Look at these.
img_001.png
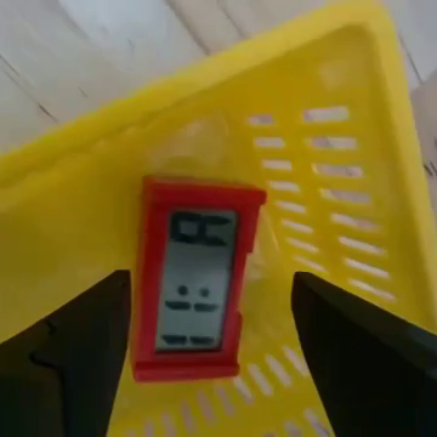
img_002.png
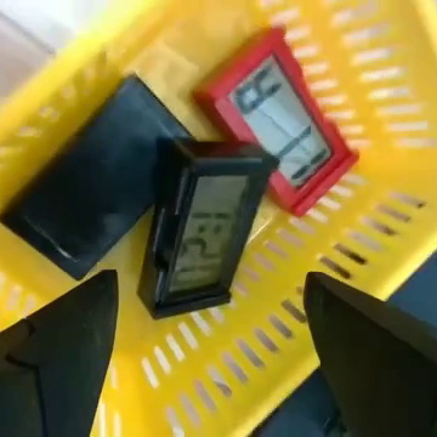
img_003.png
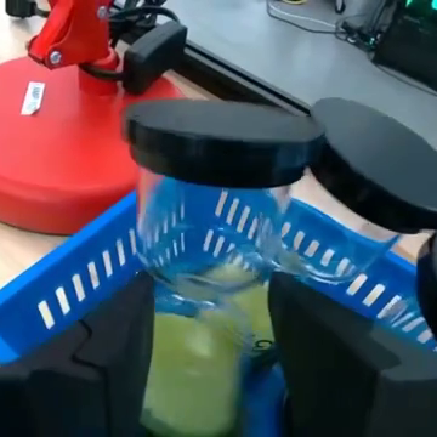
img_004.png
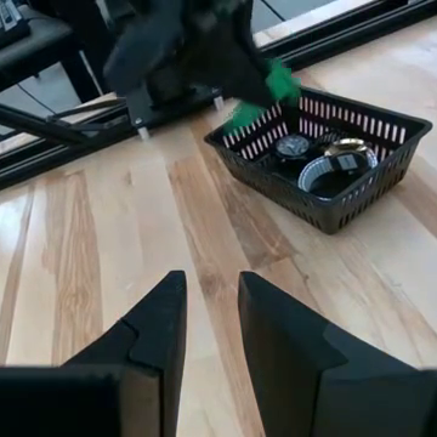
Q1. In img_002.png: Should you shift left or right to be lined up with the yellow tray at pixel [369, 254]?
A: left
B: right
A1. B

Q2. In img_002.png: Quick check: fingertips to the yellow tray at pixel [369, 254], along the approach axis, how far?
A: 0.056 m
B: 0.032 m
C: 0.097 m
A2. B

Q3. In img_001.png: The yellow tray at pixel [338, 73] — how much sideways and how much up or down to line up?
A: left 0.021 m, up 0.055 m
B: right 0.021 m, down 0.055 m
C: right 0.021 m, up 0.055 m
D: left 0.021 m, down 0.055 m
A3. C

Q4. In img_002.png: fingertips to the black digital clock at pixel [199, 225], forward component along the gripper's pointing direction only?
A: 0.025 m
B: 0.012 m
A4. A

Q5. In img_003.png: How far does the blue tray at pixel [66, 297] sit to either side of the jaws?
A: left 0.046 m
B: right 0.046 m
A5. A

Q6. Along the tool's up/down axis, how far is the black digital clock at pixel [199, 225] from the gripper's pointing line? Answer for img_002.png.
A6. Up 0.009 m

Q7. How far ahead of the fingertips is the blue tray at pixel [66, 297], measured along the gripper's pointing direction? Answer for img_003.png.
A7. 0.017 m

